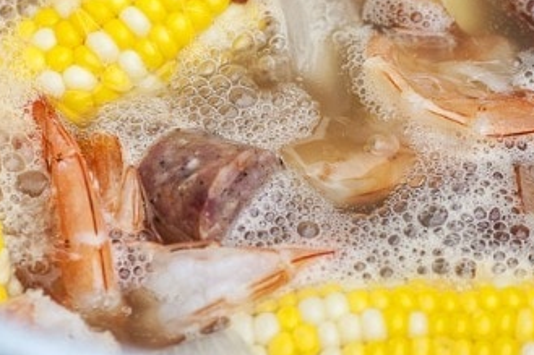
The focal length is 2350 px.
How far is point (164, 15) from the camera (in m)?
0.699
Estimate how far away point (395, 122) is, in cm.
70.0
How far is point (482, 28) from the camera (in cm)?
73.4
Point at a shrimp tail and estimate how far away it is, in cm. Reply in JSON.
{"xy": [80, 218], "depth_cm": 65.1}
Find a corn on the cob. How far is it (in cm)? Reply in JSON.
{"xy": [437, 333], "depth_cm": 61.4}
